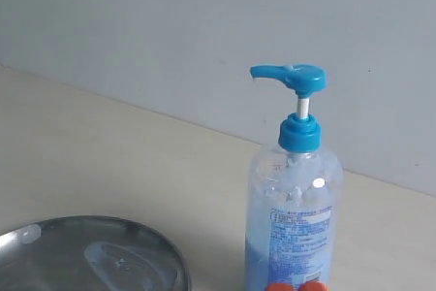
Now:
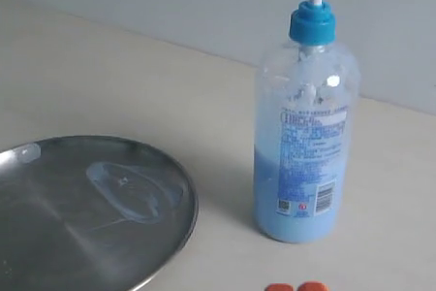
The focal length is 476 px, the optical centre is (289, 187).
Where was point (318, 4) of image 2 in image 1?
[304, 118]
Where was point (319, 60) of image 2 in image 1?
[305, 166]
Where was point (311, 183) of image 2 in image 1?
[299, 274]
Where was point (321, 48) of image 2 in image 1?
[307, 155]
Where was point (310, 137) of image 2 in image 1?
[297, 234]
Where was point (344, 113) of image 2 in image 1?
[329, 212]
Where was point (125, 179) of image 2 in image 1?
[122, 261]
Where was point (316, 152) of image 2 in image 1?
[303, 247]
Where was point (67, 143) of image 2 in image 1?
[66, 223]
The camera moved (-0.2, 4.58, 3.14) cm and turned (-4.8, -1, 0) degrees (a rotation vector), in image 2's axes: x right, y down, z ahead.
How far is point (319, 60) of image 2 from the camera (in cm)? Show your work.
Match in image 1: (305, 166)
Lens distortion: small
Without the rotation = (305, 166) rotated by (4.8, 1, 0) degrees = (313, 126)
Shift in y = 126 - 60 = 66 px
Pixels from centre = 126 - 187 = -61 px
Depth = (focal length * move down - pixels from centre * move ahead) / shift = (476 * 4.58 - (-61) * 3.14) / 66 = (2180.08 - (-191.54)) / 66 = 2371.62 / 66 = 35.9 cm
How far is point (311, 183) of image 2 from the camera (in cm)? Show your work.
Match in image 1: (299, 274)
Lens distortion: small
Without the rotation = (299, 274) rotated by (4.8, 1, 0) degrees = (307, 233)
Shift in y = 233 - 183 = 50 px
Pixels from centre = 233 - 187 = 46 px
Depth = (focal length * move down - pixels from centre * move ahead) / shift = (476 * 4.58 - 46 * 3.14) / 50 = (2180.08 - 144.44) / 50 = 2035.64 / 50 = 40.7 cm
